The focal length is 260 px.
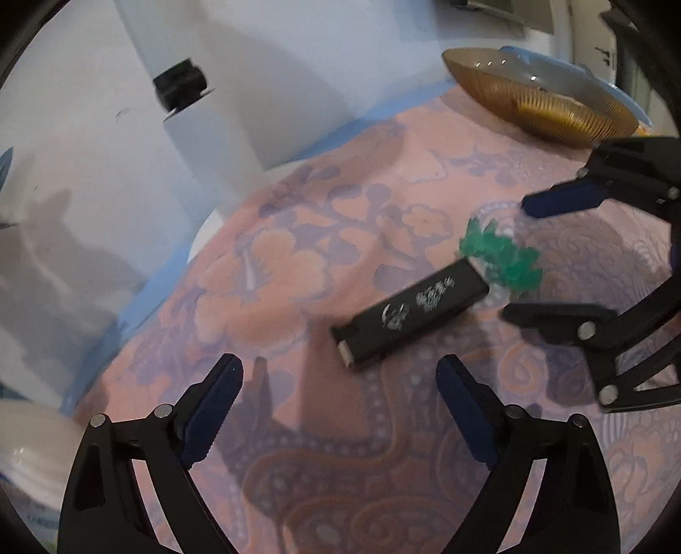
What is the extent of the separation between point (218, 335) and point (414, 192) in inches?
6.23

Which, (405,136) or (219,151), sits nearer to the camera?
(219,151)

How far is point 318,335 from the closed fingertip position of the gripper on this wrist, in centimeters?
1.3

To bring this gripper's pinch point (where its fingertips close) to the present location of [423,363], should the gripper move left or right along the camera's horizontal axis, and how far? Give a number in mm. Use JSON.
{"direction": "right", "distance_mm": 41}

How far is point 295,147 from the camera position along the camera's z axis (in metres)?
0.27

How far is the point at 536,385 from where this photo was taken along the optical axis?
91mm

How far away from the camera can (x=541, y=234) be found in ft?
0.43

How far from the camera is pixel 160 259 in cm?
23.1

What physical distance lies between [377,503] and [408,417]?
0.143ft

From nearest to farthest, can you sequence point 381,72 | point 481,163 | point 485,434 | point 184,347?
1. point 485,434
2. point 184,347
3. point 481,163
4. point 381,72

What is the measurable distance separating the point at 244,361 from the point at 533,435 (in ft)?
0.45

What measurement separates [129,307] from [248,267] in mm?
192

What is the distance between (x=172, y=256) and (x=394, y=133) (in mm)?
258

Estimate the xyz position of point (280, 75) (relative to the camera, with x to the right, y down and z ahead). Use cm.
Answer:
(-5.9, -21.7, 20.4)

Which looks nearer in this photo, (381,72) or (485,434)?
(485,434)

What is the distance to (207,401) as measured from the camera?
0.08 metres

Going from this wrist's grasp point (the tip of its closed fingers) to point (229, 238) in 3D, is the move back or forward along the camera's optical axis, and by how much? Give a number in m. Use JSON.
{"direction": "forward", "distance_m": 0.039}

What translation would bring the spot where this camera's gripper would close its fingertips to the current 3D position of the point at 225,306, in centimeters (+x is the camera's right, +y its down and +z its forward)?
(-6.6, -2.2, 1.3)

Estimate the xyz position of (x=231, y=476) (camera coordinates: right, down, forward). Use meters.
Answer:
(-0.055, 0.100, 0.101)

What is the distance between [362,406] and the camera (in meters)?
0.11

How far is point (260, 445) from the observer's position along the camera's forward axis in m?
0.11

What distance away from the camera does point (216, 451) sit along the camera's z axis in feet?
0.36

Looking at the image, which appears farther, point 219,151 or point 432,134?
point 432,134

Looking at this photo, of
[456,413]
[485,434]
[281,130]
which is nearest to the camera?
[485,434]

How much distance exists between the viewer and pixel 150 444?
4.9 cm

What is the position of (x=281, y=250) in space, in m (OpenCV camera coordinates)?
(-0.034, -0.020, 0.153)

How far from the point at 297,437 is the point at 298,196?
0.15 m
